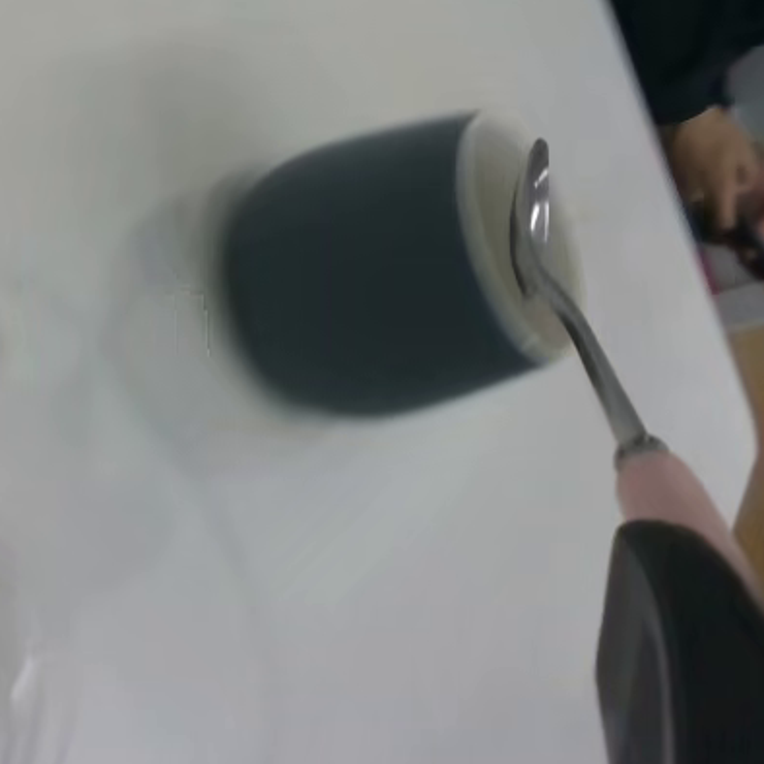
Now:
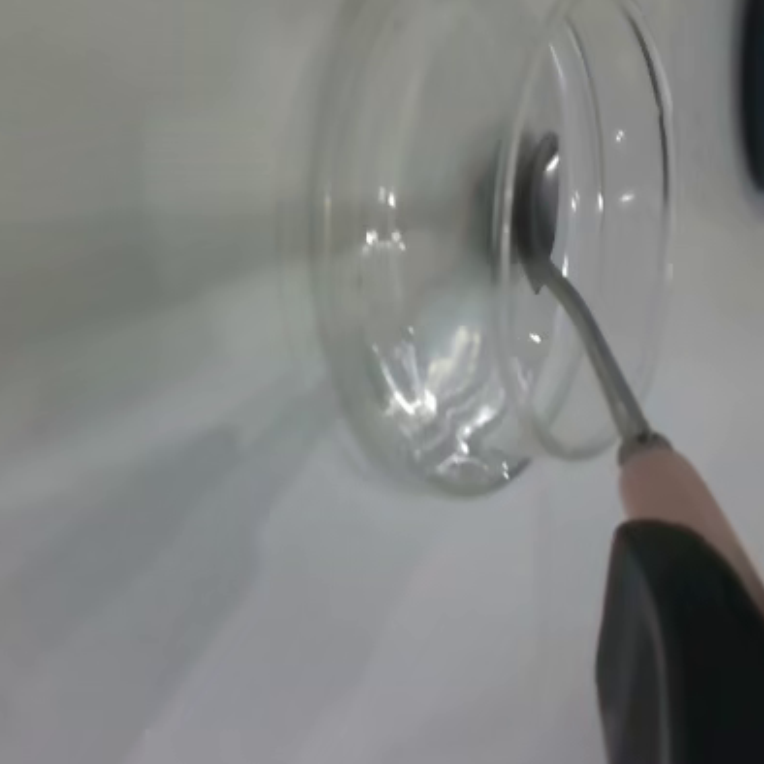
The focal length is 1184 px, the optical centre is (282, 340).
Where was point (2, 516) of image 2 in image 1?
out of view
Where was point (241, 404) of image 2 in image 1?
out of view
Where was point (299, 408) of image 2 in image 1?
out of view
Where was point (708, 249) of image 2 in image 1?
[252, 492]
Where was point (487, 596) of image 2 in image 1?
out of view
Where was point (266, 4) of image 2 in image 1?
out of view
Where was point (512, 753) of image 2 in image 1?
out of view
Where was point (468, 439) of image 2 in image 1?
out of view
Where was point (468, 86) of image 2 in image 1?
out of view
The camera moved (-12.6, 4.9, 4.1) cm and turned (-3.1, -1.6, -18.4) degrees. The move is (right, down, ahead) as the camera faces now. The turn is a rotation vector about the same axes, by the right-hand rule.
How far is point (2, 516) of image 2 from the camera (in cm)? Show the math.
In image 1: out of view, so can't triangulate
Estimated depth: about 12.6 cm
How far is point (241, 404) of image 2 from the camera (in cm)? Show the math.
In image 1: out of view, so can't triangulate
Estimated depth: about 15.9 cm
